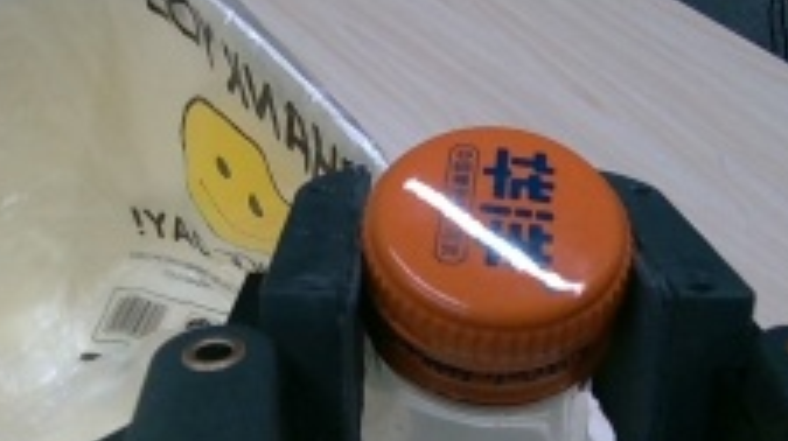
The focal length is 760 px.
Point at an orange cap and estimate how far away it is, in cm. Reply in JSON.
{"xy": [513, 260], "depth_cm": 8.0}
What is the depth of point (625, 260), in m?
0.081
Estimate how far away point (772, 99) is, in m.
0.413
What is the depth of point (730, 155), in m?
0.384
